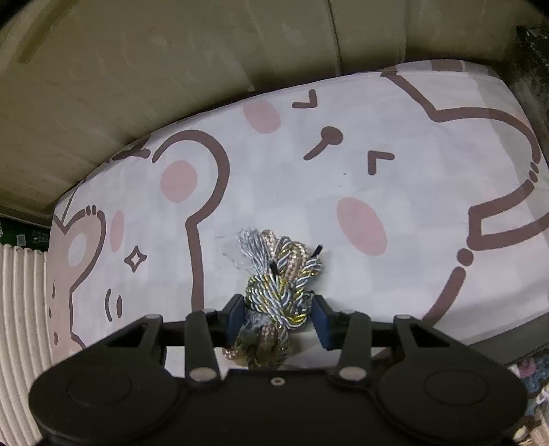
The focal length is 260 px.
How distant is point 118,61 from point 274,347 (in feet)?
0.859

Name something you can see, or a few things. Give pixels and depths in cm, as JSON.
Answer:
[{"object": "beige padded wall", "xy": [172, 69], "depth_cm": 18.2}]

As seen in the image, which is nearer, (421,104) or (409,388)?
(409,388)

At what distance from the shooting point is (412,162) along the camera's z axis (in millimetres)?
173

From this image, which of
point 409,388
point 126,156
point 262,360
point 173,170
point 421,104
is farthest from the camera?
point 126,156

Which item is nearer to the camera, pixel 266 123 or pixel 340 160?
pixel 340 160

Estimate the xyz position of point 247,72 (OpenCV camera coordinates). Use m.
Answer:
(-0.032, -0.159, 0.206)

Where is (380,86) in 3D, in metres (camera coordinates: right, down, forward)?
(0.091, -0.136, 0.187)

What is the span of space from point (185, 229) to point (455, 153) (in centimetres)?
24.2

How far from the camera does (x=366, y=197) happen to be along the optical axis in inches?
7.07

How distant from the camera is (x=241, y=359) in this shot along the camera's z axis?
5.34 inches

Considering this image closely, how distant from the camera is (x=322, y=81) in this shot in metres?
0.205

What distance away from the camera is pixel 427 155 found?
17.0 centimetres

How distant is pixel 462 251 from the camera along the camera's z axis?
5.90 inches

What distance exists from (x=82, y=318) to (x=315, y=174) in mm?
336

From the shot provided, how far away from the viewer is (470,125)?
0.160m

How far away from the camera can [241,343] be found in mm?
135
